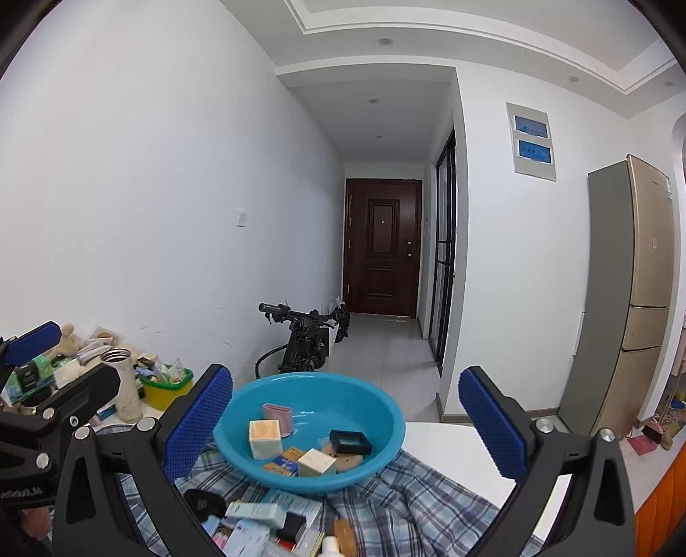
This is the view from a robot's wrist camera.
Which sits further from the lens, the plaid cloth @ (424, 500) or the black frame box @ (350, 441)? black frame box
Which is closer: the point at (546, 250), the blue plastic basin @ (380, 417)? blue plastic basin @ (380, 417)
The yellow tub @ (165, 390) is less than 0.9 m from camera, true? Yes
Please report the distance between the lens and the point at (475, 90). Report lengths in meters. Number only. 1.25
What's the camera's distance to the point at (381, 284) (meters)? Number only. 4.22
